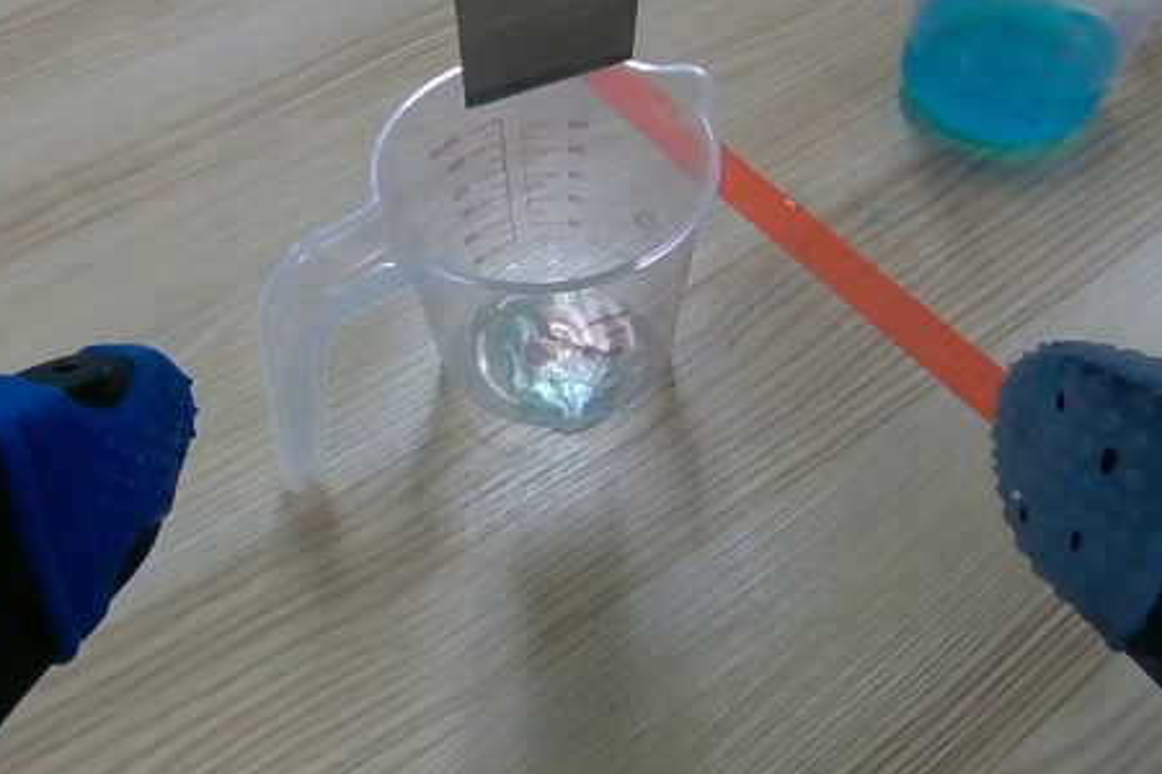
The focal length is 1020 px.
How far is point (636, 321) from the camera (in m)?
0.282
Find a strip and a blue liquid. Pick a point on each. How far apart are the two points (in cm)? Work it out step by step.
Strip: at (894, 310), depth: about 34.5 cm
Blue liquid: at (1008, 68), depth: about 36.0 cm
Offset across the image: about 9.9 cm
Depth offset = 36.0 - 34.5 = 1.5 cm
Distance = sqrt(offset across the image^2 + depth offset^2) = sqrt(9.9^2 + 1.5^2) = 10.0 cm
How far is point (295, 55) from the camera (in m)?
0.446
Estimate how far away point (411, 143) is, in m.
0.296
